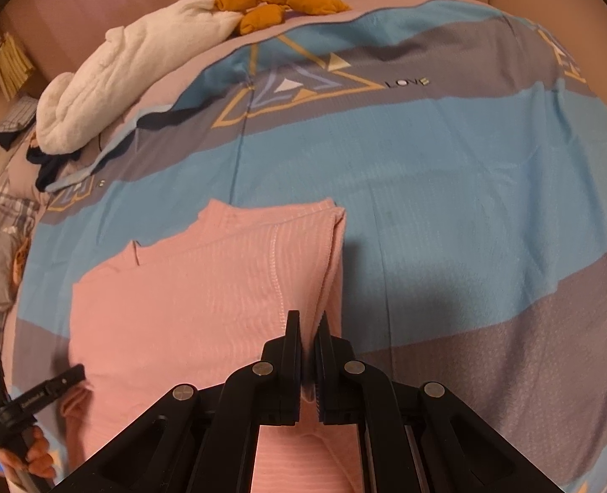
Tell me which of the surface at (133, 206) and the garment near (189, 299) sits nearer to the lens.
the garment near (189, 299)
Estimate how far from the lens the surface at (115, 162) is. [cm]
40.4 cm
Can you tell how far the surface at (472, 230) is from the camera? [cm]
15.9 cm
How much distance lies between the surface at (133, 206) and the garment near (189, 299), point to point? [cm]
20.4 cm
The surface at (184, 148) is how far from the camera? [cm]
32.8 cm
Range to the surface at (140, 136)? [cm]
37.4 cm
